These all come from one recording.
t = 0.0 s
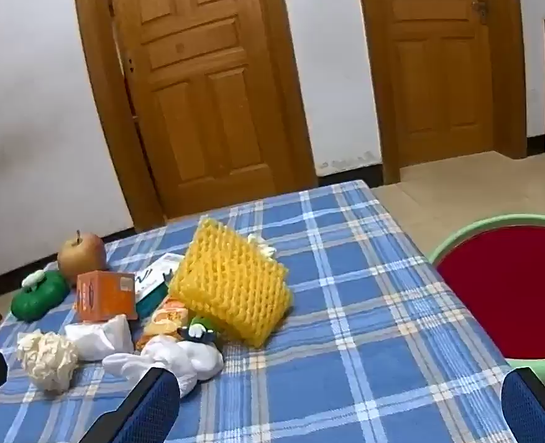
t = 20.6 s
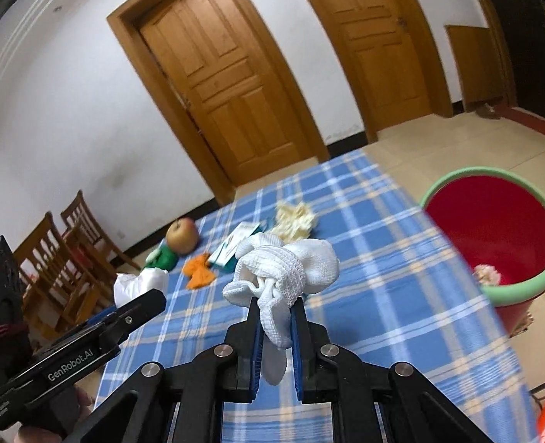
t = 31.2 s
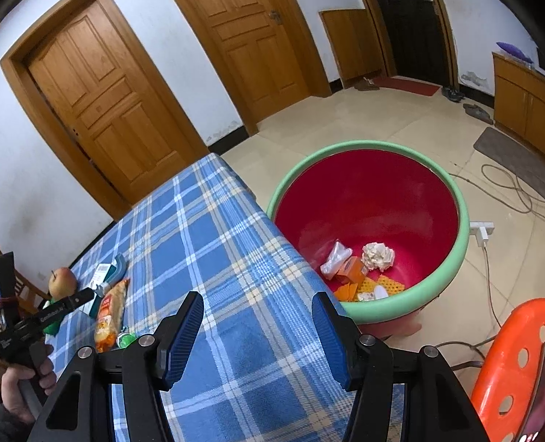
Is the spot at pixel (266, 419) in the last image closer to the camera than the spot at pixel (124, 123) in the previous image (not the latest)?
Yes
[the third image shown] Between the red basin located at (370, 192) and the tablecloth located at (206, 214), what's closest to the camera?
The tablecloth
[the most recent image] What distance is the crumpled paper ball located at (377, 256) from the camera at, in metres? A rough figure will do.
0.4 m
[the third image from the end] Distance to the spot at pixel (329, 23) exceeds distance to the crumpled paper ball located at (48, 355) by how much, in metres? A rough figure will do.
1.4 m
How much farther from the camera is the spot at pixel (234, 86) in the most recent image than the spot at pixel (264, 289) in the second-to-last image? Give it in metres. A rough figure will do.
1.4 m
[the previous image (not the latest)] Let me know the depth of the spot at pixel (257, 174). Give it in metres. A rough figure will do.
2.2 m
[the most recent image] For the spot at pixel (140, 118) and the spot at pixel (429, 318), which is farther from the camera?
The spot at pixel (140, 118)
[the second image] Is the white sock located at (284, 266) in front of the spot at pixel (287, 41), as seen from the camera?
Yes
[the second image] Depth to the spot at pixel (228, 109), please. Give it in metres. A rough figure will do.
1.8 m
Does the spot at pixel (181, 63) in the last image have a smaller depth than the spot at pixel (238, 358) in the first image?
No
